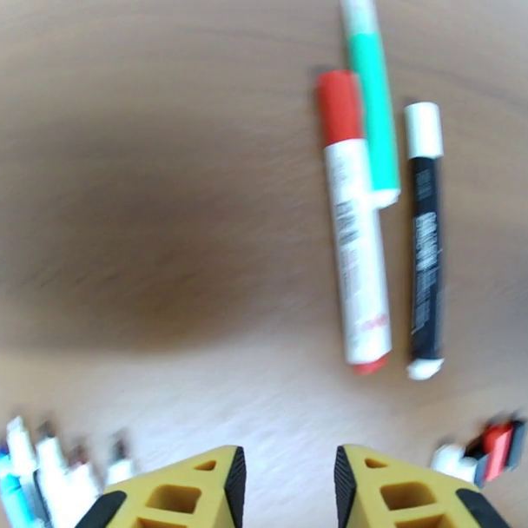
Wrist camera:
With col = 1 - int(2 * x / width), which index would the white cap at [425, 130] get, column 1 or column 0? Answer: Column 0
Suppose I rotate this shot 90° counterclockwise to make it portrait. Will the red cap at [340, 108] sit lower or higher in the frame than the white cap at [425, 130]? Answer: Lower
